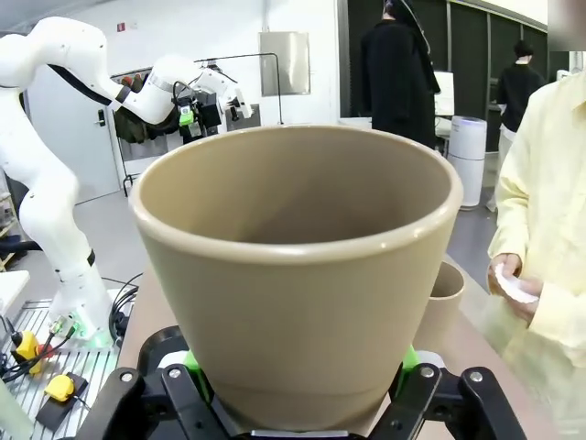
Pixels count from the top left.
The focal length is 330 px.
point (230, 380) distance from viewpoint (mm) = 80
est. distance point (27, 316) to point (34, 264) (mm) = 2280
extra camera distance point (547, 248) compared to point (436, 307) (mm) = 112
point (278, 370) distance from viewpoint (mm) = 71
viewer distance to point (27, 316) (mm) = 729
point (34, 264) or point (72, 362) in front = point (72, 362)
